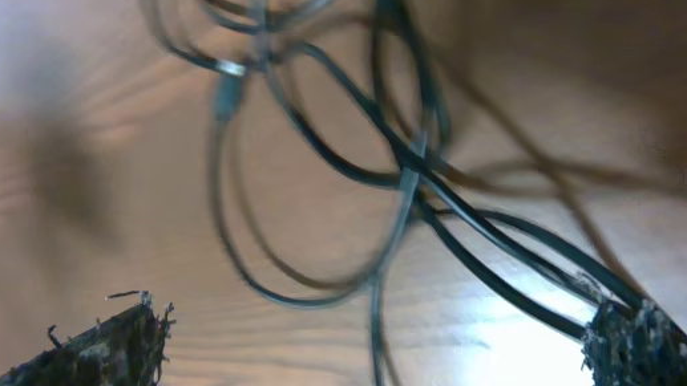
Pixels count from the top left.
In the depth comparison of the spot at pixel 27,47 and the spot at pixel 233,153, the closer one is the spot at pixel 233,153.
The camera is separated from the spot at pixel 538,317 by 16.5 centimetres.
The spot at pixel 428,93 lies at a distance from the spot at pixel 254,189 of about 11.5 centimetres.
In camera coordinates, the spot at pixel 653,181 has a depth of 13.7 centimetres.
Along the camera's viewing axis, the spot at pixel 428,93 is 17.8 centimetres out.
